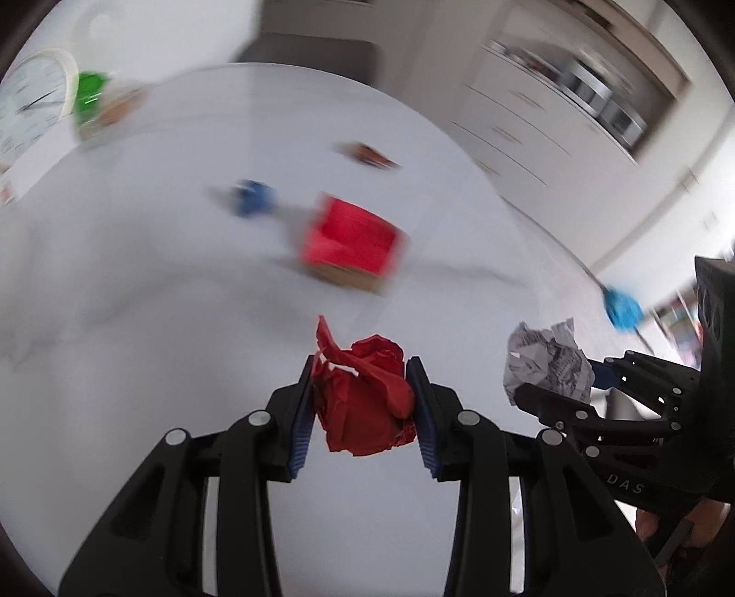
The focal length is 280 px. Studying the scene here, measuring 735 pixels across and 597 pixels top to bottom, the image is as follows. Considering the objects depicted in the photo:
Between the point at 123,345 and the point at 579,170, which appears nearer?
the point at 123,345

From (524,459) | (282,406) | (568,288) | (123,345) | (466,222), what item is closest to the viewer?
(524,459)

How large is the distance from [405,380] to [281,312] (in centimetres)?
16.9

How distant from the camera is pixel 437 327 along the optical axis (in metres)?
0.281

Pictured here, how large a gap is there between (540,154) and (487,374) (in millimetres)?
1846

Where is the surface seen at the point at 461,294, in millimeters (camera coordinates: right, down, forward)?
(114, -6, 309)

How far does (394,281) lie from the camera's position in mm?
295

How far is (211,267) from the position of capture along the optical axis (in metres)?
0.253

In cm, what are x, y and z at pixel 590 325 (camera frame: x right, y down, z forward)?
(160.7, 18.5, 149.9)

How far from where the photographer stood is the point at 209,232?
27.1cm

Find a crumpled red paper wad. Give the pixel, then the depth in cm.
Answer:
(363, 395), 9.5 cm

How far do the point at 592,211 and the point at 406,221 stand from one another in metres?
1.975

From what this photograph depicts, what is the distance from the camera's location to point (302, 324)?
0.249 metres

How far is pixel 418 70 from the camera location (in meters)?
1.377

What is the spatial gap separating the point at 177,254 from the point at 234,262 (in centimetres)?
7.0

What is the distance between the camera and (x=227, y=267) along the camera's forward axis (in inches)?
10.13

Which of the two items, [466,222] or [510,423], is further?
[466,222]

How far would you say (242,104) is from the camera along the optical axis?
423 mm
